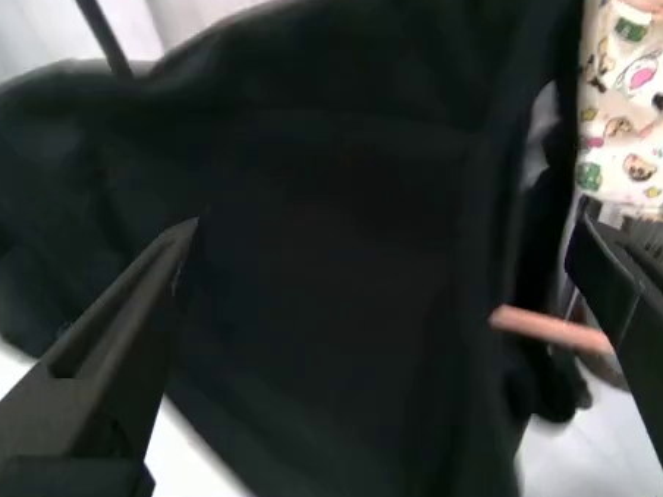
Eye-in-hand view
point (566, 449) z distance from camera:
111 cm
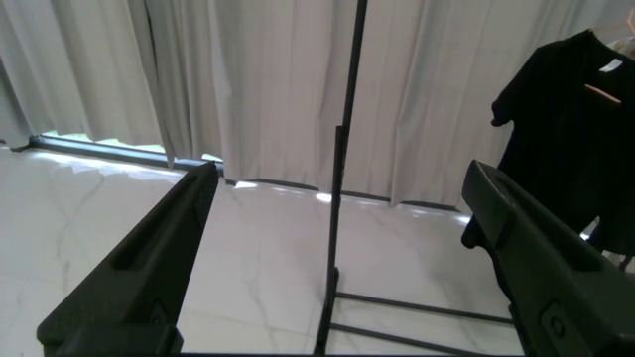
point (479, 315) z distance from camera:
126 cm
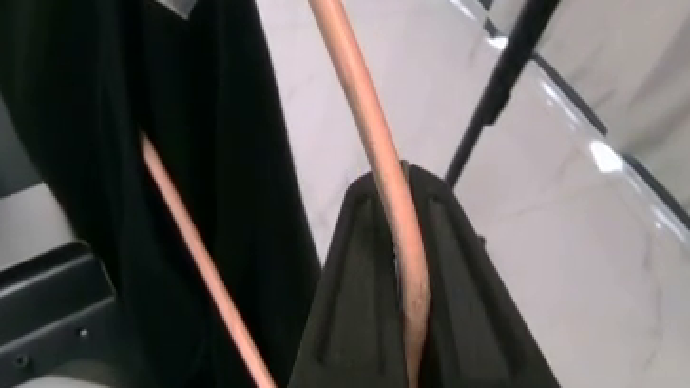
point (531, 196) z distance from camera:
163 cm
